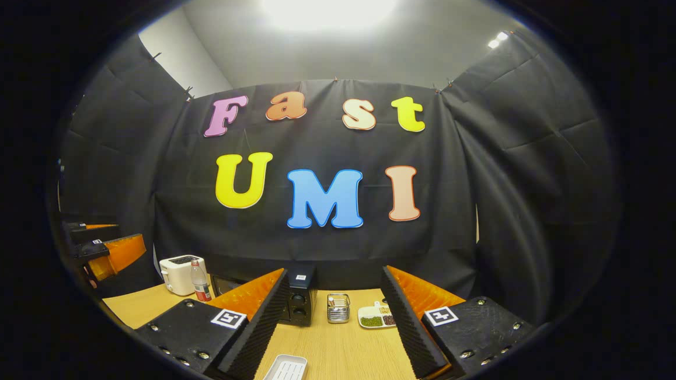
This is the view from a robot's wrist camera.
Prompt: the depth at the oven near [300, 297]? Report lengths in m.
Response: 0.443

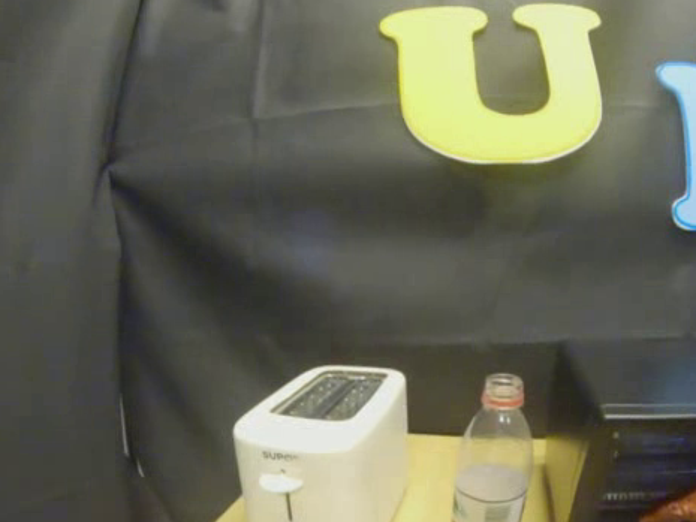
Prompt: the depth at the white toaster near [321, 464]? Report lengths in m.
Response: 0.362

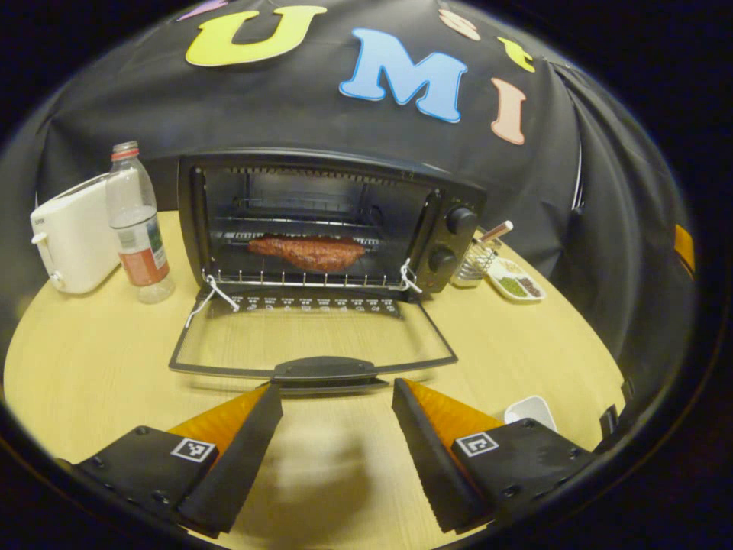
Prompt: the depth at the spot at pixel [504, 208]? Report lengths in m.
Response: 0.772

